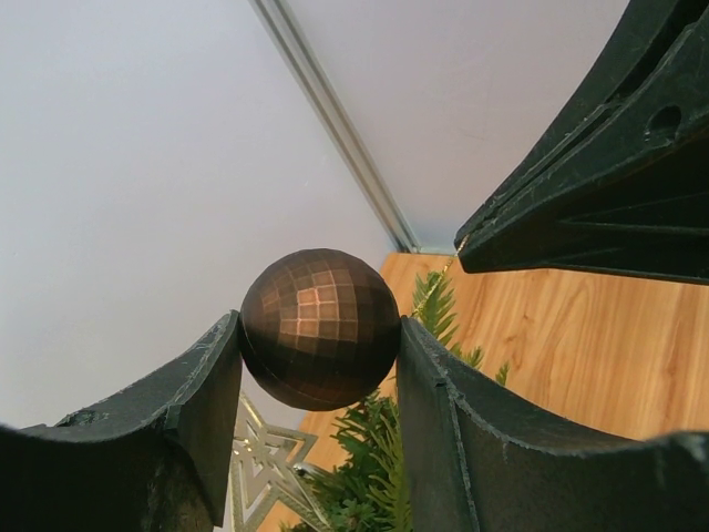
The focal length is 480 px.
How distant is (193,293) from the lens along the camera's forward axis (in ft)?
1.869

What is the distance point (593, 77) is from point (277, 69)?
0.595m

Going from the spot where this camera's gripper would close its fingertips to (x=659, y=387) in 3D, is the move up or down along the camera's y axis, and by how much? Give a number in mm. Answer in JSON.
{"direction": "down", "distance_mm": 115}

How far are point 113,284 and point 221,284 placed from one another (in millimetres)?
139

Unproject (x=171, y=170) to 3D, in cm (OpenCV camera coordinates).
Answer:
(-21.1, -11.0, 53.8)

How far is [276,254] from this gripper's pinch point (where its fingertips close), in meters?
0.535

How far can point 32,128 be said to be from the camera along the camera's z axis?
0.423 meters

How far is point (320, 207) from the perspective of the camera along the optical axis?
74.1 cm

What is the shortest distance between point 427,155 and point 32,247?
0.528 meters

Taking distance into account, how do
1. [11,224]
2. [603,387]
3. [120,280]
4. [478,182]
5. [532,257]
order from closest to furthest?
1. [532,257]
2. [11,224]
3. [120,280]
4. [603,387]
5. [478,182]

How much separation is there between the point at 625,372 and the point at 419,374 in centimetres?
55.7

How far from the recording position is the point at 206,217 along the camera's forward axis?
579 mm

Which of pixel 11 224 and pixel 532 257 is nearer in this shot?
pixel 532 257

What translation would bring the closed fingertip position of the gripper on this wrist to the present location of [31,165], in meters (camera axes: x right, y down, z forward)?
(-0.290, -0.112, 0.276)

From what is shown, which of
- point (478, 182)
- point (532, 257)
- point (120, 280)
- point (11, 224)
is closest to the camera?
point (532, 257)

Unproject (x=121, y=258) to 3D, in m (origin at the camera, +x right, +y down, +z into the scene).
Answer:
(-0.250, -0.008, 0.497)

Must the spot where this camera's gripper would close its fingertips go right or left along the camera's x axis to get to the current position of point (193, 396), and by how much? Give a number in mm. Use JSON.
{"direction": "left", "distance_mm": 18}

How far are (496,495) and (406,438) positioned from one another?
62mm

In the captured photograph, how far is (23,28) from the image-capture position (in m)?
0.414

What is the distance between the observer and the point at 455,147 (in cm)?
69.1

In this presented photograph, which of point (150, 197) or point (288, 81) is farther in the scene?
point (288, 81)

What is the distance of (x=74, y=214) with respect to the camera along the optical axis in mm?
456

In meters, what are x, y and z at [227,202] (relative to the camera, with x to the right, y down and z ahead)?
(-0.162, -0.081, 0.603)

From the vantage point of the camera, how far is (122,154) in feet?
1.612

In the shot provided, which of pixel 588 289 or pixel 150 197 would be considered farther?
pixel 588 289

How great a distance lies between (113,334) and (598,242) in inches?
19.01

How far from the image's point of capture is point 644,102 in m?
0.113
